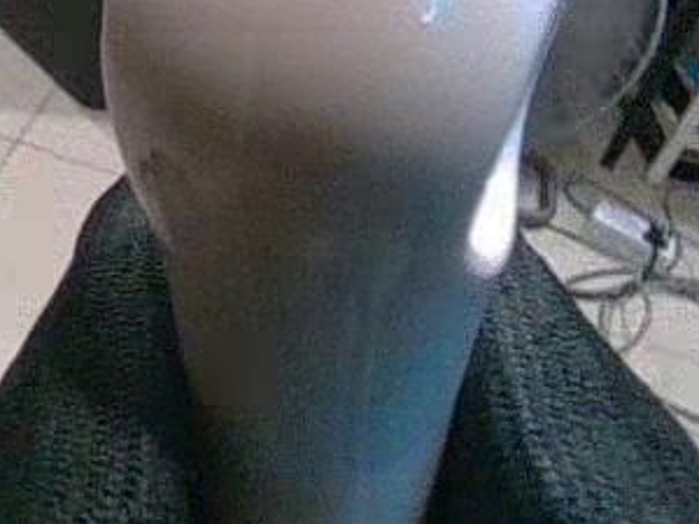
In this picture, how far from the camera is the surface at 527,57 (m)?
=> about 0.062 meters
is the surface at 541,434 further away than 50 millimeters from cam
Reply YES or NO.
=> YES
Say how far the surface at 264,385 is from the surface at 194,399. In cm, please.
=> about 0.7 centimeters
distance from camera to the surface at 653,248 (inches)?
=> about 57.5 inches
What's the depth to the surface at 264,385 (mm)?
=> about 60 millimeters
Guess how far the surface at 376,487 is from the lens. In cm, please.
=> about 6.6 centimeters
